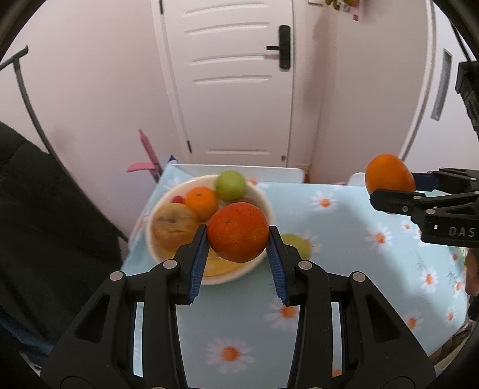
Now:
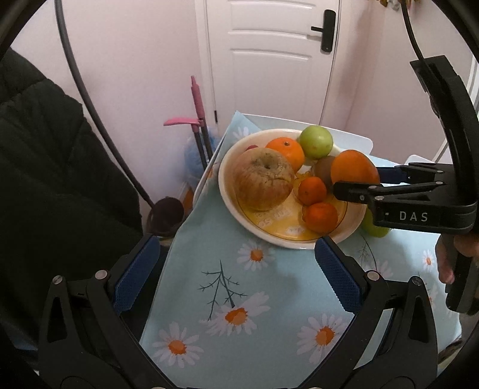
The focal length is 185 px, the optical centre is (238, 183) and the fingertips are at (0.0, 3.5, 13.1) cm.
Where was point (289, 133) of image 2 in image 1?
[211, 179]
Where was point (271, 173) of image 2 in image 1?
[171, 227]
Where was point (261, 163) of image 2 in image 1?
[165, 219]
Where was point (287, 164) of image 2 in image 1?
[188, 216]
